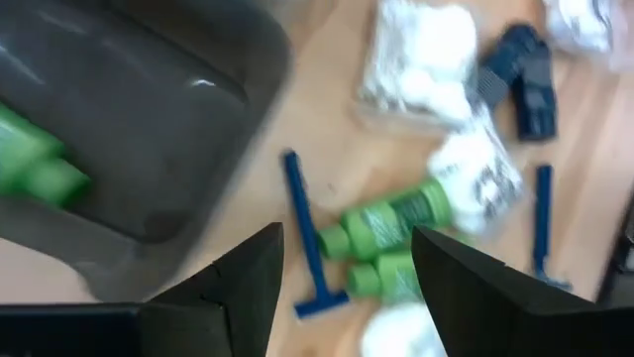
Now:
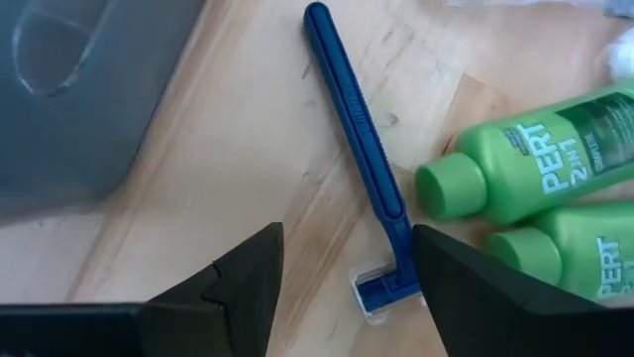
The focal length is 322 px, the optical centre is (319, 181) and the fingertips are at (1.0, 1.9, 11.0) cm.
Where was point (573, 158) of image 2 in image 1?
[392, 228]
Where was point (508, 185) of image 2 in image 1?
[359, 242]
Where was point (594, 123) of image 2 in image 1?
[404, 208]
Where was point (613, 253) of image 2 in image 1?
[403, 277]
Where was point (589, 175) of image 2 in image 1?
[399, 237]
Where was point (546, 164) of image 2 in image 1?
[379, 231]
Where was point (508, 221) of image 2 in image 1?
[358, 260]
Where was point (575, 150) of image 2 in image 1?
[393, 224]
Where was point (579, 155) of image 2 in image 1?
[395, 226]
